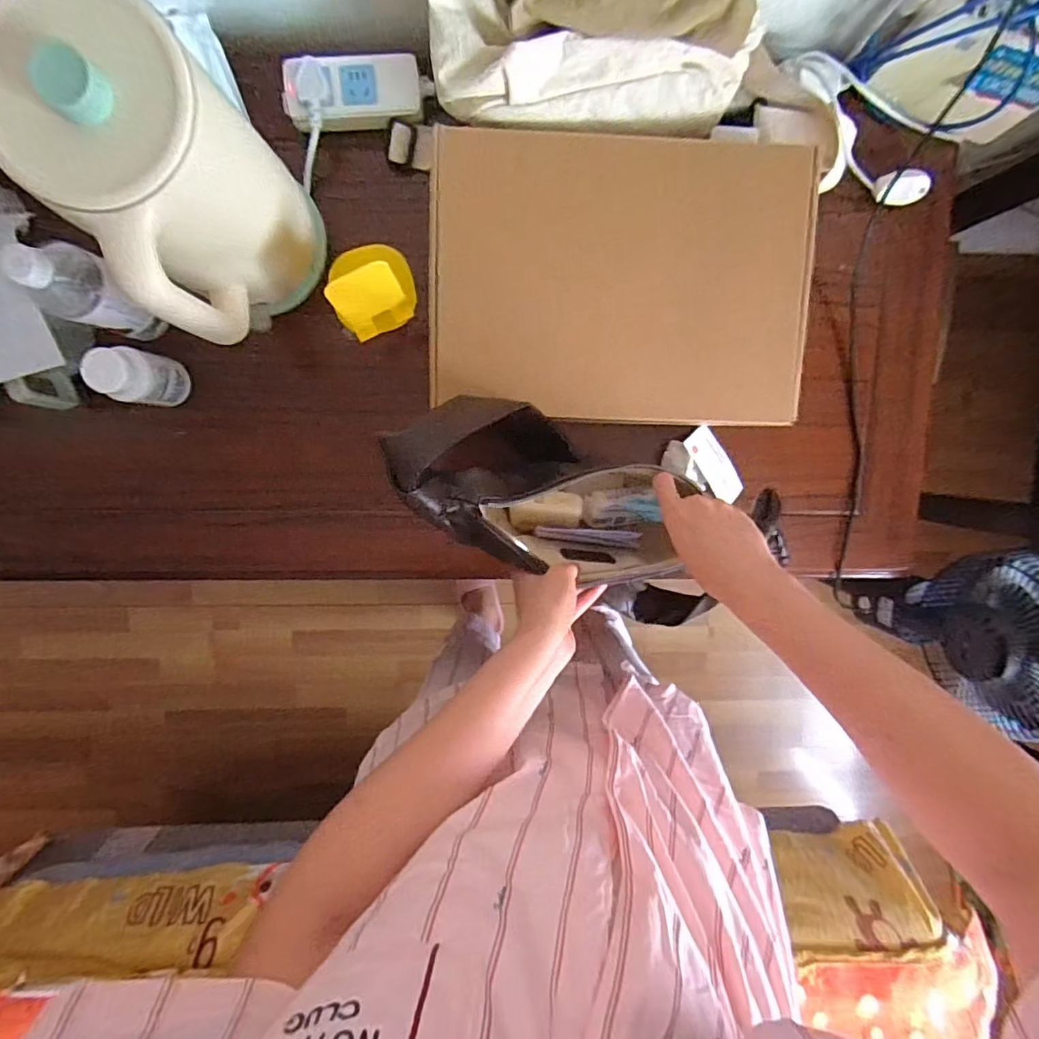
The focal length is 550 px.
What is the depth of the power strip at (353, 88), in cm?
53.3
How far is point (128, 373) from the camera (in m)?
0.52
